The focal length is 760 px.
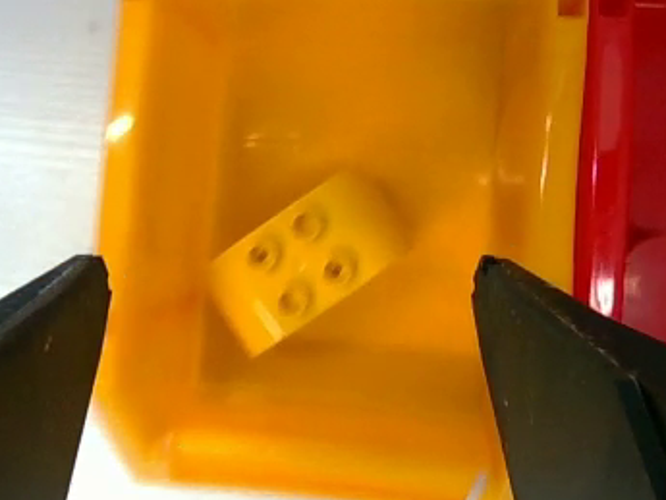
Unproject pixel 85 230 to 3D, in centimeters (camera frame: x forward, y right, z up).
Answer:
(27.4, -9.0, 0.7)

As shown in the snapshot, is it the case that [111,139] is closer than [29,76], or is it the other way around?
[111,139]

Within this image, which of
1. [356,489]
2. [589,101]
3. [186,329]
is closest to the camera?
[589,101]

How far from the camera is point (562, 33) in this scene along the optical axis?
18.4 centimetres

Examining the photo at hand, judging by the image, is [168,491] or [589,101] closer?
[589,101]

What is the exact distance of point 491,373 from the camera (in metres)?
0.142

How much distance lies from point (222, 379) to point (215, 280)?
0.045 meters

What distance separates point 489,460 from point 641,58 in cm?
13.8

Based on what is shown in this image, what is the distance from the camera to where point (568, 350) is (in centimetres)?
10.1

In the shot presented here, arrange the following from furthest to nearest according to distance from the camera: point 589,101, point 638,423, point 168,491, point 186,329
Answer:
point 168,491 > point 186,329 > point 589,101 > point 638,423

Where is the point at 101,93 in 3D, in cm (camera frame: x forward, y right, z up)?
(27.3, -8.6, 5.8)

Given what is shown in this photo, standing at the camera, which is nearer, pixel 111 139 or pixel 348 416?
pixel 111 139

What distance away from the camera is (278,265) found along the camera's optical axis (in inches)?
9.01

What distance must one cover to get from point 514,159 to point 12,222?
0.180 metres

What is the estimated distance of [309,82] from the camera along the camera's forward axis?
0.865ft

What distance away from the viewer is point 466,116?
0.854 ft

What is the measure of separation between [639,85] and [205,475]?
185 mm

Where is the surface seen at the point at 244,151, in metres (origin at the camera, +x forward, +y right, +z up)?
(0.265, -0.031, 0.035)

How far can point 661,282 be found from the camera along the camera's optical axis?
224 mm

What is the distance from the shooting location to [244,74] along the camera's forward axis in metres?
0.265

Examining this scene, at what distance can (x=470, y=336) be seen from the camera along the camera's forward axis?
263 millimetres

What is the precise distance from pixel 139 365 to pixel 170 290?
0.090 feet
